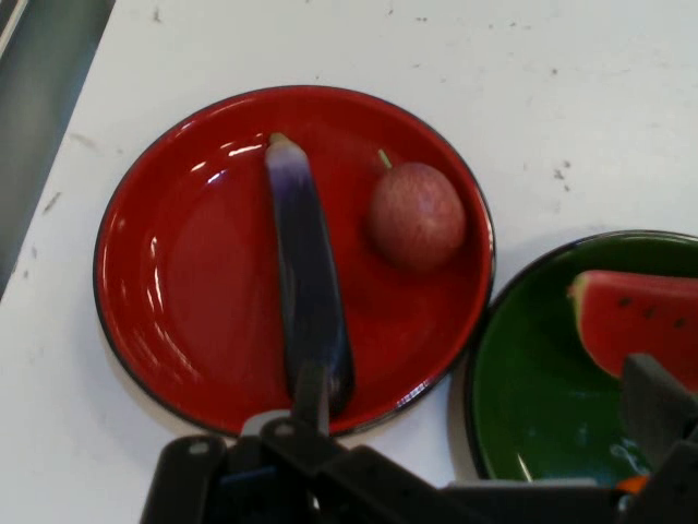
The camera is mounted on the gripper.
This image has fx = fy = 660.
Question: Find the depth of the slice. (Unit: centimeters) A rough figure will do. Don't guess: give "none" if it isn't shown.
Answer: 34 centimetres

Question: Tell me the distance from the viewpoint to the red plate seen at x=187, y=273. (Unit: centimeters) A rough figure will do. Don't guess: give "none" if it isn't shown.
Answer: 43 centimetres

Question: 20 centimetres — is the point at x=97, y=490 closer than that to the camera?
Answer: no

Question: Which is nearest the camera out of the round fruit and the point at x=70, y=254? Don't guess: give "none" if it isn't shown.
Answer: the round fruit

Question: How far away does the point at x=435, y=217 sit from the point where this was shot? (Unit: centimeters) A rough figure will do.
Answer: 38 centimetres

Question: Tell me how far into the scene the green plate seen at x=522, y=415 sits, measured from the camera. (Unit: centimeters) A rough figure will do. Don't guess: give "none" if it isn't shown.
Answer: 38 centimetres

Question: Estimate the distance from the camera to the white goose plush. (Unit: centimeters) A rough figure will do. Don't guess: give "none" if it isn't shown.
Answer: none

